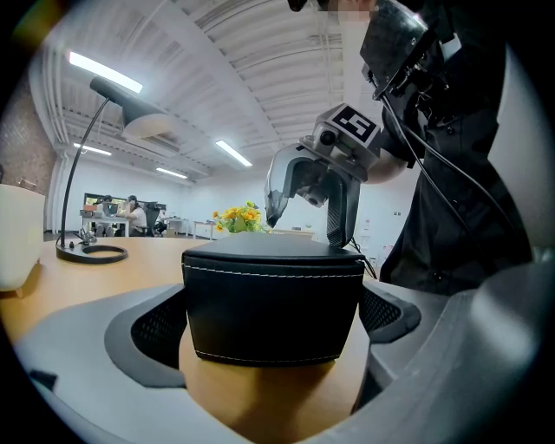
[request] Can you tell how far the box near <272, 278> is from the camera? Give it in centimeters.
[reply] 8
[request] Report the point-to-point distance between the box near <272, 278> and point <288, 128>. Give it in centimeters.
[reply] 335
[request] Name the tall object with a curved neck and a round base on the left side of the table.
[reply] A desk lamp
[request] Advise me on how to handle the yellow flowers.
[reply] Keep the grippers clear of the petals and move the flowers gently by their base.
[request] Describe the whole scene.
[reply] A black, leather-like object with pale stitching sits between the fingers of a gripper above a wooden table, with a second gripper just behind it. Someone in dark clothing stands on the right. The background is a bright, open office with a white ceiling and people at desks.
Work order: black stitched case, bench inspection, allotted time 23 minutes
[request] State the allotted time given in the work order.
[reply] The allotted time is 23 minutes.
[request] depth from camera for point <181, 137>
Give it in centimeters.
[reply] 263
